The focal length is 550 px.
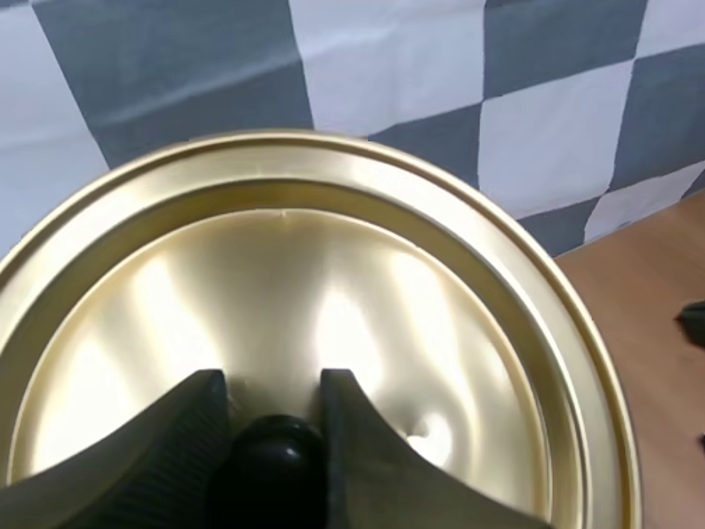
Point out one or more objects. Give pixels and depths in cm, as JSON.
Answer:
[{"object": "black knob", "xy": [269, 491], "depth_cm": 11.1}]

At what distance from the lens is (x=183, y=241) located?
0.15m

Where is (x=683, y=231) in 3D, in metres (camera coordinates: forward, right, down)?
(0.677, 0.406, -0.041)

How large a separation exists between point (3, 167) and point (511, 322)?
0.35 meters

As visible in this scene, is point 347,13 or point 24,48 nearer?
point 24,48

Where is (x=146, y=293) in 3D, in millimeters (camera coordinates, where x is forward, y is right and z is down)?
(145, -56, 8)

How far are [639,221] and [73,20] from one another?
25.80 inches

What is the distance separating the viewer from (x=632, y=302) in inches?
24.06

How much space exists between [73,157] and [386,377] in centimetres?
31.6

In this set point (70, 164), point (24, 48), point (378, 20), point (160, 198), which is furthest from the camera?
point (378, 20)

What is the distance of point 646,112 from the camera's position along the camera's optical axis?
55.2cm

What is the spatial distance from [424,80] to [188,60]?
7.61 inches

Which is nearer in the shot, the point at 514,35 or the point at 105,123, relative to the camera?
the point at 105,123

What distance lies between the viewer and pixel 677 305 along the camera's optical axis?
607 millimetres

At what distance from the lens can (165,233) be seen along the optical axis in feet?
0.49

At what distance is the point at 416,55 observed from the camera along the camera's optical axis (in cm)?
43.4

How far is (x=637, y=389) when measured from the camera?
0.54m

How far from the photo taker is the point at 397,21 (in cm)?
41.1
